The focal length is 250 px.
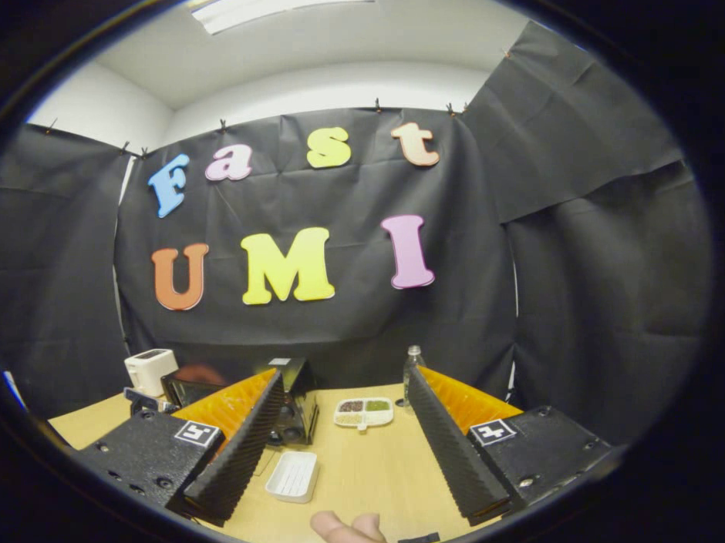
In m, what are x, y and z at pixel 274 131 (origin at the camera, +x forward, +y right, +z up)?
(0.998, -0.418, 0.796)

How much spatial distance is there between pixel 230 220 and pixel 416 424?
3.469 feet

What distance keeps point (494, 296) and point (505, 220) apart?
0.361 meters

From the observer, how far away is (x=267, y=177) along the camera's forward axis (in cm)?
95.7

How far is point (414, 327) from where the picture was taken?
0.905 m

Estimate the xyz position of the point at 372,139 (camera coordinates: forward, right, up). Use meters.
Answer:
(1.020, 0.060, 0.706)

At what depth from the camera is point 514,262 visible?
91.8 cm

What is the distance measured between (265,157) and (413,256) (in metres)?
0.826

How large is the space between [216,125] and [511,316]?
1.927 meters

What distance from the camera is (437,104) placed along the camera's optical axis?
1114 millimetres

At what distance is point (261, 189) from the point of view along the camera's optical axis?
3.110ft

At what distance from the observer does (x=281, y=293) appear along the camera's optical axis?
2.947ft

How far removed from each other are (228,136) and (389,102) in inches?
36.10

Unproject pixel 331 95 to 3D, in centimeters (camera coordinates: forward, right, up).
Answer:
(113.0, -16.0, 120.6)

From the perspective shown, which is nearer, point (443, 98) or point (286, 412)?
point (286, 412)

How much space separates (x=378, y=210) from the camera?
3.159 feet

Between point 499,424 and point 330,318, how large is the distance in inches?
33.52

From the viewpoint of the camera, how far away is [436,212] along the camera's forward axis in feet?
3.104

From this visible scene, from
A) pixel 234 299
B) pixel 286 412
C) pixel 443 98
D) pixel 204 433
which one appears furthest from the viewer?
pixel 443 98

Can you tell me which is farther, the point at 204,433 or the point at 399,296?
the point at 399,296

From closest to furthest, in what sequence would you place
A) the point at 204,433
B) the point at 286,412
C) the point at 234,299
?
the point at 204,433 → the point at 286,412 → the point at 234,299

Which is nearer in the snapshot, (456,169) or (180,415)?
(180,415)

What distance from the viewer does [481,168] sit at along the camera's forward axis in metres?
0.988
